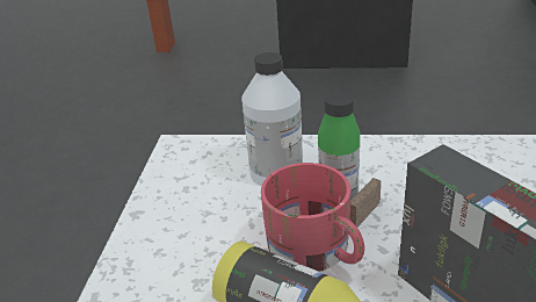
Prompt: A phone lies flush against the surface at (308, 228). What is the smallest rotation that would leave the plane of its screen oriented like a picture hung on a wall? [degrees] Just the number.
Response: 0

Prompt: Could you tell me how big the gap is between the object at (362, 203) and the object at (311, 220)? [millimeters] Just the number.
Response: 6

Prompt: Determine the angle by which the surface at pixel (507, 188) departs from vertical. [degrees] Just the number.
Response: 90

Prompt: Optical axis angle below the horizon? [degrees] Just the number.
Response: 34

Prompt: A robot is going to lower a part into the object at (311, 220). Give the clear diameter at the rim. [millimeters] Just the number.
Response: 79

